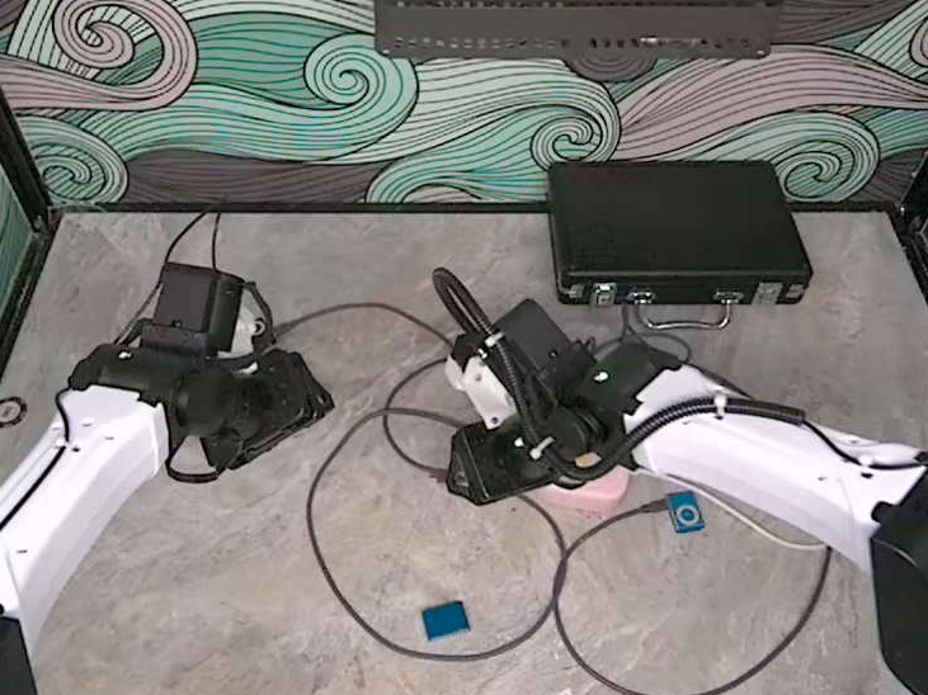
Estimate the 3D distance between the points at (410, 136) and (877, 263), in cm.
62.3
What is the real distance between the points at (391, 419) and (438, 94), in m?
0.403
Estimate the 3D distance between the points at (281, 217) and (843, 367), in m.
0.727
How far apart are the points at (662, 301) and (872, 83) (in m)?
0.383
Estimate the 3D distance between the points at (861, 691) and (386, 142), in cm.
80.1
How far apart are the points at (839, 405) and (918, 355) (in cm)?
13.4
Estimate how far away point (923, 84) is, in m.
1.141
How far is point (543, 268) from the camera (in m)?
1.180
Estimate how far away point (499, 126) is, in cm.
118.8
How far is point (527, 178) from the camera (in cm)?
123.2
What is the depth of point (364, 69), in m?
1.128
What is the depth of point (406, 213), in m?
1.234
